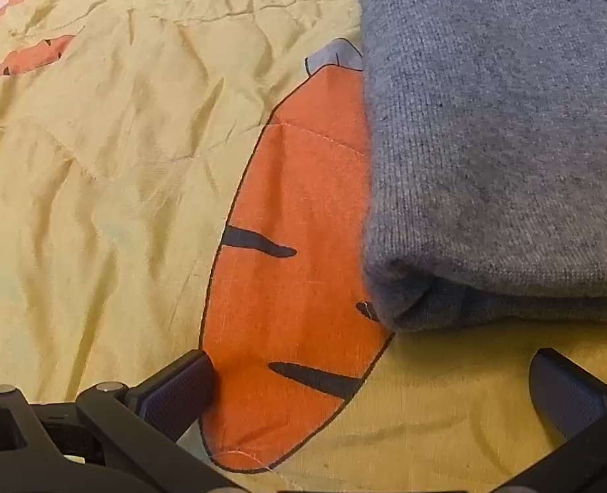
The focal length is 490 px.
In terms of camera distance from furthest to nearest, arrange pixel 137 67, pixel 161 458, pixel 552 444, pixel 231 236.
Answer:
pixel 137 67 → pixel 231 236 → pixel 552 444 → pixel 161 458

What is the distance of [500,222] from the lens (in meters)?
0.139

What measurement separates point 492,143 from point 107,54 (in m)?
0.247

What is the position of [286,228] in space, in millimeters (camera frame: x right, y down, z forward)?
(-7, -7, 185)

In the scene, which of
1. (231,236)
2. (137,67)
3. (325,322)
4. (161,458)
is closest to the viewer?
(161,458)

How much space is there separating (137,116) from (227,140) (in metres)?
0.056

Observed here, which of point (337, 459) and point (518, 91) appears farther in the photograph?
point (518, 91)

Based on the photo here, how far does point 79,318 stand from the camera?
0.166 m

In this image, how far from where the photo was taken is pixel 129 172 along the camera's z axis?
8.36 inches

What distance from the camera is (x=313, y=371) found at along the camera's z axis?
15.0 cm

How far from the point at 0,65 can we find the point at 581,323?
38.9 cm

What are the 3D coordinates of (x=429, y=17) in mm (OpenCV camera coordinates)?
(50, -95, 183)

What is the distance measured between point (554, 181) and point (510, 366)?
65mm

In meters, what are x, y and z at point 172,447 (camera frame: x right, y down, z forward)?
(-0.023, 0.034, 0.077)

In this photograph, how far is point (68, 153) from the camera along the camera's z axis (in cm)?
22.5

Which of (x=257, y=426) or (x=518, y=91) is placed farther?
(x=518, y=91)

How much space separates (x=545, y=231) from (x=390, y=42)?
0.316ft

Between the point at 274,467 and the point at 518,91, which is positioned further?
the point at 518,91

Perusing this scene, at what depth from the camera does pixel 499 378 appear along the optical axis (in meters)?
0.139

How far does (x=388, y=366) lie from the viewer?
5.79 inches

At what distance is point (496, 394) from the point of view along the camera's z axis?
13.6cm

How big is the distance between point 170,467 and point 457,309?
10.4cm

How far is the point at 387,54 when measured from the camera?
17.8 cm
